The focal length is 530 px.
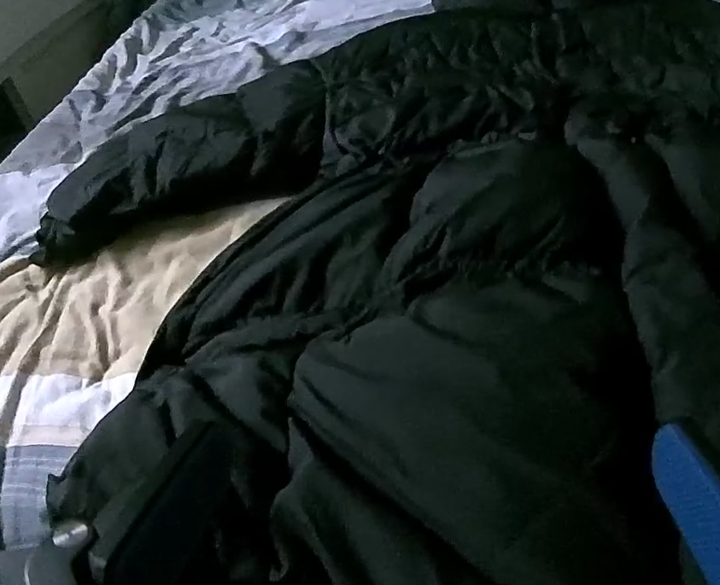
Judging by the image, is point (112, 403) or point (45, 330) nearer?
point (112, 403)

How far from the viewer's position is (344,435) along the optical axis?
0.736 ft

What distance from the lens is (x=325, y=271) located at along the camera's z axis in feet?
1.05

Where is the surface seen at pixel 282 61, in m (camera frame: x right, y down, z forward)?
(-0.127, -0.345, 0.744)

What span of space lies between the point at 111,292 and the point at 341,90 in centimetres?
30.2

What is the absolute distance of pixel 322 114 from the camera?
49.3 cm

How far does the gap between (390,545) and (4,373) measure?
0.45 m

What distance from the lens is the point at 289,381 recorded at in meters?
0.27

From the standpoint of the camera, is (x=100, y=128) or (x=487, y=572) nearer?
(x=487, y=572)

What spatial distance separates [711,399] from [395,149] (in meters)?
0.29

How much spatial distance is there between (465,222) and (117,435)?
8.21 inches

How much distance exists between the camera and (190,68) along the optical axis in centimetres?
82.5

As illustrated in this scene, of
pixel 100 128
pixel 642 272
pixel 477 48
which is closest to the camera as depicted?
pixel 642 272

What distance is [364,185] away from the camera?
1.170 ft

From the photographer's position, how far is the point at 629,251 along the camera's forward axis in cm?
24.6

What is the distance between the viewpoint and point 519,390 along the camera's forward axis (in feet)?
0.66

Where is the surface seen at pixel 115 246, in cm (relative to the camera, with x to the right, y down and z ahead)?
(-25.7, -4.5, 51.0)

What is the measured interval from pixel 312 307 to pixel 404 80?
300 mm

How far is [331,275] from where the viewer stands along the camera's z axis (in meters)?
0.32

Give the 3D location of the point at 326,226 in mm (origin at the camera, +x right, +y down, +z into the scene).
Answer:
(-22, -41, 334)

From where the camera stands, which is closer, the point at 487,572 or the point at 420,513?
the point at 487,572

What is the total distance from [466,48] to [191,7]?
3.232 feet

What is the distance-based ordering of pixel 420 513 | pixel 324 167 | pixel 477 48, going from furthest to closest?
pixel 477 48 → pixel 324 167 → pixel 420 513
